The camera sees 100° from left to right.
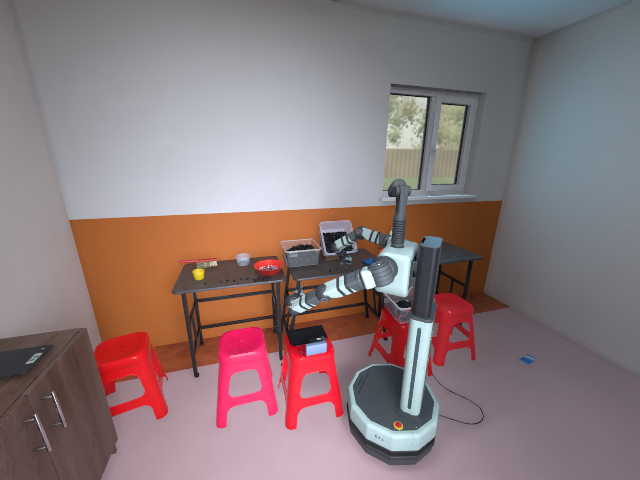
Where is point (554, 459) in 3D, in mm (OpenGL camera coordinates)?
(1295, -1212, -1474)

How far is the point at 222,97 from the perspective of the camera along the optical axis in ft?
6.400

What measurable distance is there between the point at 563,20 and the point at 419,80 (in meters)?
1.241

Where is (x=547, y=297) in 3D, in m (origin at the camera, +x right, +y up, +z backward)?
(2.240, -0.566, -2.628)

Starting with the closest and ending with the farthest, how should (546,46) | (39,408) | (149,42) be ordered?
(39,408) → (149,42) → (546,46)

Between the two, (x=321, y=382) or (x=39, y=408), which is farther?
(x=321, y=382)

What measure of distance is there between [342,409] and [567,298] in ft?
7.653

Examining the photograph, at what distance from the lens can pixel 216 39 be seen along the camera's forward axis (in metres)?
1.845

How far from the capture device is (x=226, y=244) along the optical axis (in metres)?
2.256

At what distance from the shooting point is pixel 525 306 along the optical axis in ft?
9.328

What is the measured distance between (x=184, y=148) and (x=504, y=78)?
2.981 meters

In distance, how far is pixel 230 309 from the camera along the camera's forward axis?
7.973ft

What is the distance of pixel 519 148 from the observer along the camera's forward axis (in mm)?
2778

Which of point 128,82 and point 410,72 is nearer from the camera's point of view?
point 128,82

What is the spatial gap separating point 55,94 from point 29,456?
195.4 centimetres

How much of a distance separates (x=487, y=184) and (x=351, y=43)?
1983 mm

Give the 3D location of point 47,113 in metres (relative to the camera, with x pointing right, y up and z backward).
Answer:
(-1.736, 0.806, -1.701)

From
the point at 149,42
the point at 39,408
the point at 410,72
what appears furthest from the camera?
the point at 410,72

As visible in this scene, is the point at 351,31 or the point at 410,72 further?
the point at 410,72

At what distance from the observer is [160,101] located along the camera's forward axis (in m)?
1.852

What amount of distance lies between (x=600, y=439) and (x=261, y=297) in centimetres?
247.1

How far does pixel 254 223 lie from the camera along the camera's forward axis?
2275 millimetres

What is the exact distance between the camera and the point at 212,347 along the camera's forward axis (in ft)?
7.617
